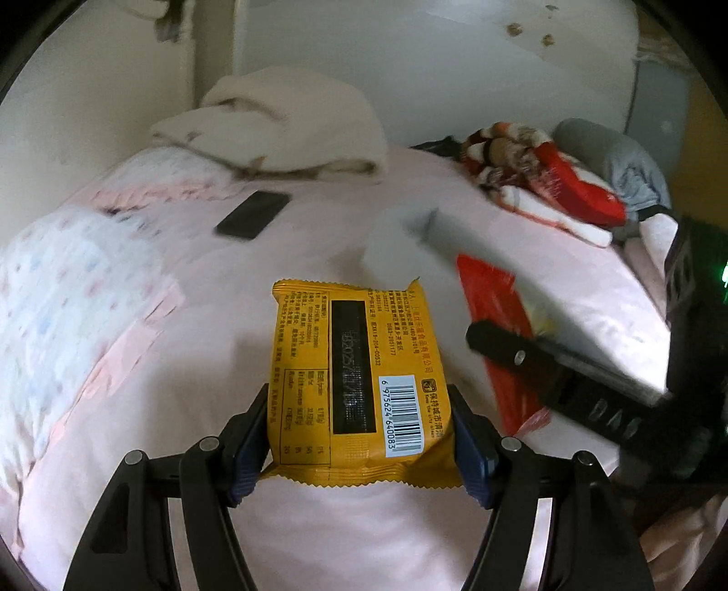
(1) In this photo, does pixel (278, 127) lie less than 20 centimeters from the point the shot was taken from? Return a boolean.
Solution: false
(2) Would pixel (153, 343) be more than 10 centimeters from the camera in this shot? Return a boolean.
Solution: true
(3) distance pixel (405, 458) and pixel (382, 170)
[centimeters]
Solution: ~64.4 centimeters
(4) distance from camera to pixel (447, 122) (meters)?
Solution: ~0.908 meters
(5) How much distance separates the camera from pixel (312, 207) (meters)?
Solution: ~0.493 meters
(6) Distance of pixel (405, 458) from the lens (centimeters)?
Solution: ~8.4 centimeters
